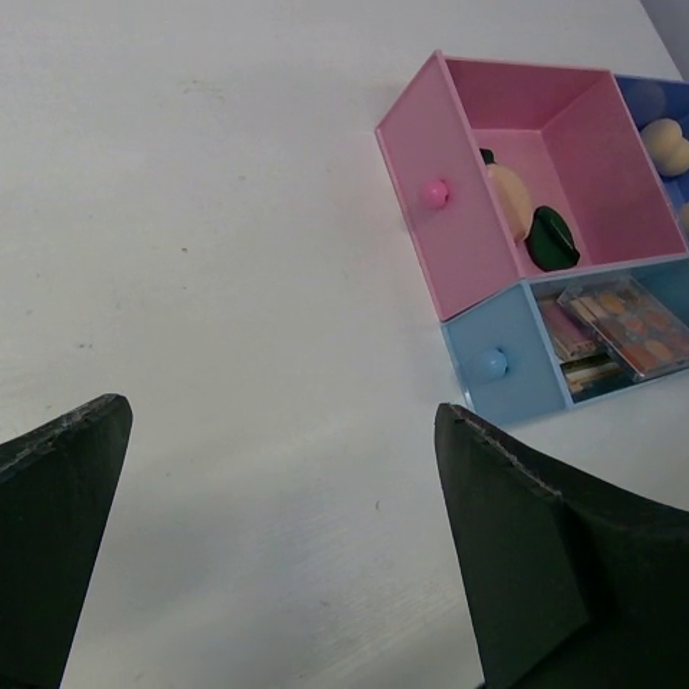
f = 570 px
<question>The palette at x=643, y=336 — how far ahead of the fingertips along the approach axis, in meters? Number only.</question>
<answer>0.143</answer>
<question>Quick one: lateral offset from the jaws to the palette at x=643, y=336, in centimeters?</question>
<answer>right by 21.4</answer>
